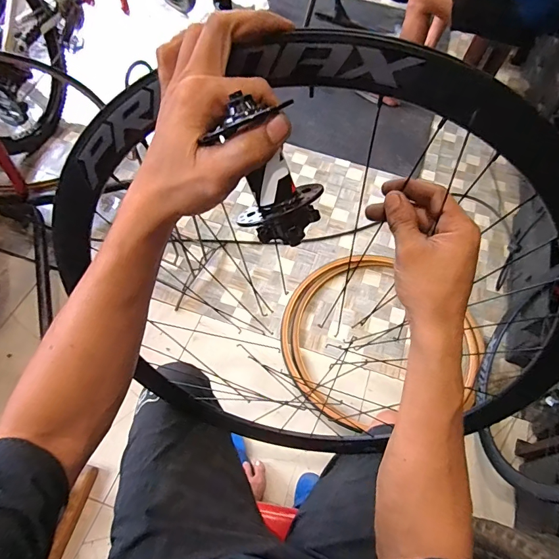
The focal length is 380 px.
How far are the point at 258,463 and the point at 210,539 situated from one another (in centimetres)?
55.0

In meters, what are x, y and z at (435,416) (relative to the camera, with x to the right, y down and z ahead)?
(0.138, 0.121, 0.322)

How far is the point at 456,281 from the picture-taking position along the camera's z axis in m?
0.30

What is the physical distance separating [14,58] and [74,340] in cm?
154.4

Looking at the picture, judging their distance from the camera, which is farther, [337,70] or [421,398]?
[421,398]

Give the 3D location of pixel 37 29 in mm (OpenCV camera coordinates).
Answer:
(-959, -997, 1598)

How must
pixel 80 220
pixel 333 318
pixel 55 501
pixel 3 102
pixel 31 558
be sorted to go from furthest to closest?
pixel 333 318, pixel 3 102, pixel 80 220, pixel 55 501, pixel 31 558

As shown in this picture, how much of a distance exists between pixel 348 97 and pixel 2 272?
1.60 metres

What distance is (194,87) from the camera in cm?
24.6

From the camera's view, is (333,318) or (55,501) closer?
(55,501)

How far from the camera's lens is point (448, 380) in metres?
0.31

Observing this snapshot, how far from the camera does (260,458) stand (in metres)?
1.07

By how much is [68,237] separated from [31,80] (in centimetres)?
168.8

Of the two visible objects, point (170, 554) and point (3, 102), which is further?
point (3, 102)

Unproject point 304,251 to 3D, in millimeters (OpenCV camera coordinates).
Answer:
(104, -109, 1495)

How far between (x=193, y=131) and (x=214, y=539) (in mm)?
528

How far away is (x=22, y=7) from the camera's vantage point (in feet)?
4.95

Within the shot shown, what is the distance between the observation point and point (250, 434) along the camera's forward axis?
66.2 centimetres

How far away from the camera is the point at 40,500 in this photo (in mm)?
271

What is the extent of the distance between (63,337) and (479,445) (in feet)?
3.71

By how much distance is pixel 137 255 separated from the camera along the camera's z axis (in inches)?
11.51

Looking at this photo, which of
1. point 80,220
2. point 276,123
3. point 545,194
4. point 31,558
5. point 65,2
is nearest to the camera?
point 276,123

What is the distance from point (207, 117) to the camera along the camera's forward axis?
0.25 meters
